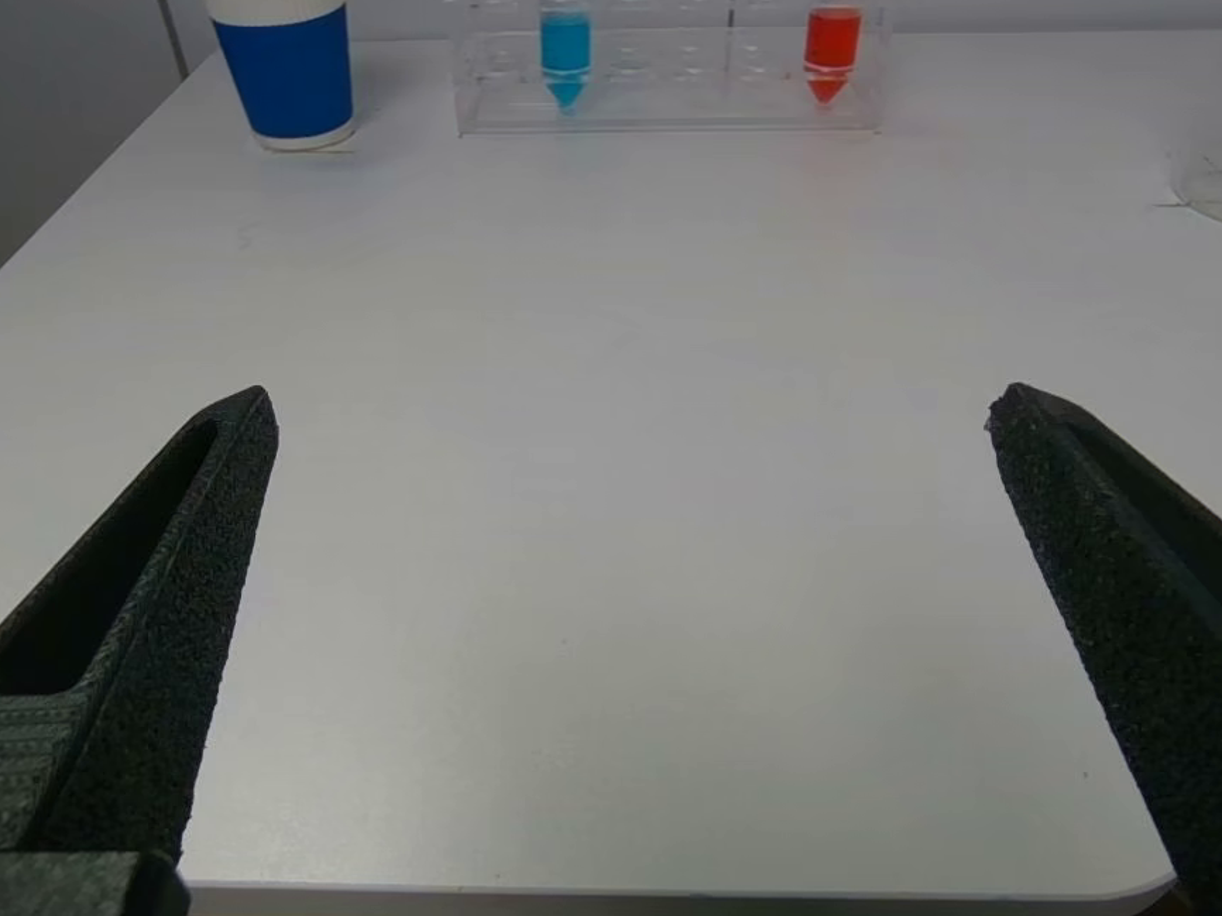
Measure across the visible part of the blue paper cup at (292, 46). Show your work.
True size ≈ 6.4 cm
Edge pixels: (223, 51), (347, 43)
Size in pixels = √((347 − 223)² + (51 − 43)²) = 124 px
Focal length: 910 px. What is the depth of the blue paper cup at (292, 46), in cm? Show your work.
Depth = focal length × true size ÷ size in pixels = 910 × 6.4 ÷ 124 = 47.0 cm
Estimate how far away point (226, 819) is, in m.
0.221
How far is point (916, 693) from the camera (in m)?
0.239
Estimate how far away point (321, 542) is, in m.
0.288
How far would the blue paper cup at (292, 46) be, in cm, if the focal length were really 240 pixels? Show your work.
Depth = focal length × true size ÷ size in pixels = 240 × 6.4 ÷ 124 = 12.4 cm
